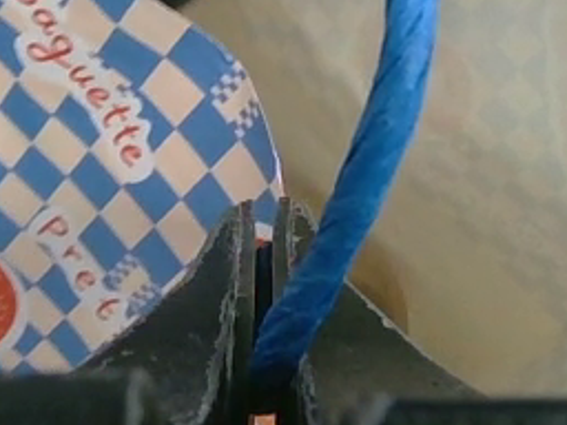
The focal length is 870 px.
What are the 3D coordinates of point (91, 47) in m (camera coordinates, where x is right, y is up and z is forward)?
(-0.038, 0.033, 0.169)

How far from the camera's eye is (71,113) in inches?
7.21

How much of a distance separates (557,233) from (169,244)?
0.581 feet

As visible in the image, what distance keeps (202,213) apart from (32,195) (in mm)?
51

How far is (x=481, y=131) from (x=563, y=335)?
94mm

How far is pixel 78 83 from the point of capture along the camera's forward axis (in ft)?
0.580

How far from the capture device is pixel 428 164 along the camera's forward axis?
1.084ft

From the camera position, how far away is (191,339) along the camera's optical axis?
90mm

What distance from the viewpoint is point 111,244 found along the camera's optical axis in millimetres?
201

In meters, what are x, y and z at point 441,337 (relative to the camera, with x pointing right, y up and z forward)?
(0.072, -0.056, 0.405)

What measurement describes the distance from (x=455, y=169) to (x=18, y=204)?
0.171 meters

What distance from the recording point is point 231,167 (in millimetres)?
168

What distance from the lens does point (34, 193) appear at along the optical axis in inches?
8.07

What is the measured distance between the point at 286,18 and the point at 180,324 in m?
0.257

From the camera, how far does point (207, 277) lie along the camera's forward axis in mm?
108

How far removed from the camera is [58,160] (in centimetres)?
19.4

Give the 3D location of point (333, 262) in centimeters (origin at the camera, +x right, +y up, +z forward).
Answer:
(0.5, -0.5, 8.8)
